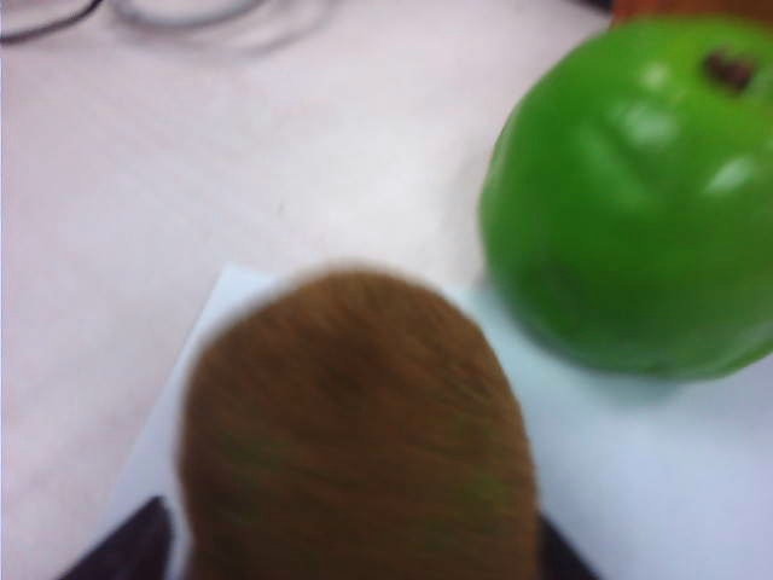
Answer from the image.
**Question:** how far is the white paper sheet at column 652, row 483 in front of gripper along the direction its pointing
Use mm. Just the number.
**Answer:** 18

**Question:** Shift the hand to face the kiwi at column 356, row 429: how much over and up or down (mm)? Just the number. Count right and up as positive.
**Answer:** [3, 17]

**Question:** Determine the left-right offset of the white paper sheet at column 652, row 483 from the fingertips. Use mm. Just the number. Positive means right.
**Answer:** 64

